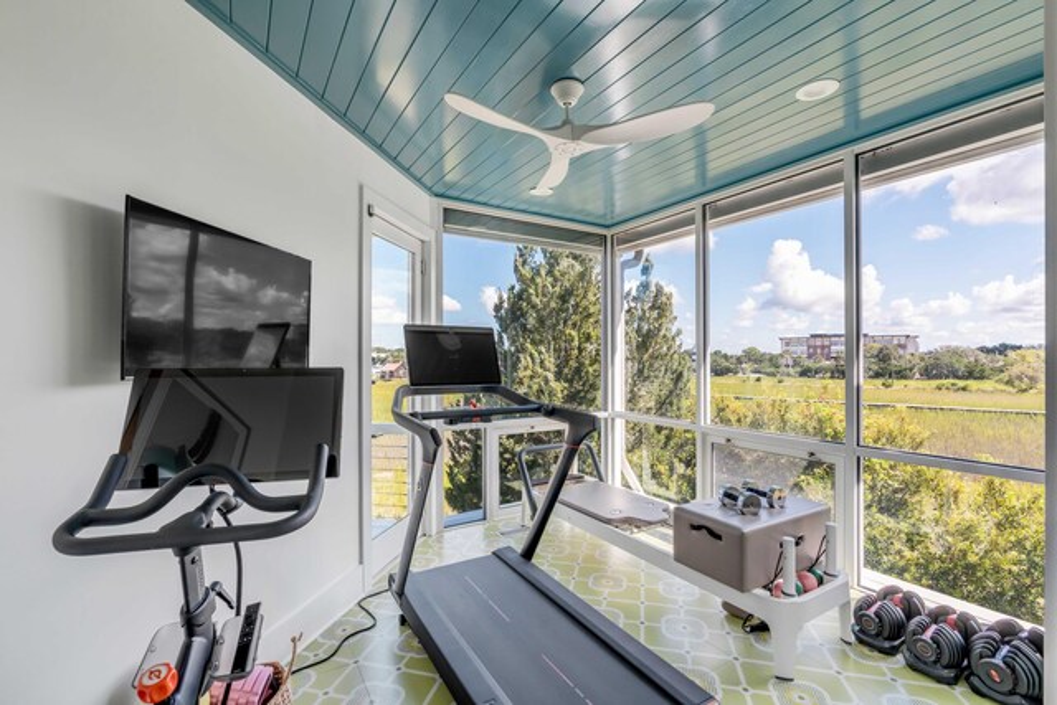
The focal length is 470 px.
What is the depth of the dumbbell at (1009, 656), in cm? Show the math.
Edges: (1005, 617), (1005, 704)
True size ≈ 34.8 cm
Size in pixels = 704 - 617 = 87 px
Distance from the camera = focal length * true size / size in pixels = 470 * 34.8 / 87 = 188.0 cm
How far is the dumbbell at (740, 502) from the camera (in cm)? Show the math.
Edges: (719, 493), (762, 508)
True size ≈ 22.8 cm
Size in pixels = sqrt((762 - 719)^2 + (508 - 493)^2) = 46 px
Distance from the camera = focal length * true size / size in pixels = 470 * 22.8 / 46 = 233.0 cm
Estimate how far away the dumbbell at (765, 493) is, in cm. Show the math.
Edges: (741, 487), (787, 496)
True size ≈ 24.2 cm
Size in pixels = sqrt((787 - 741)^2 + (496 - 487)^2) = 47 px
Distance from the camera = focal length * true size / size in pixels = 470 * 24.2 / 47 = 242.0 cm
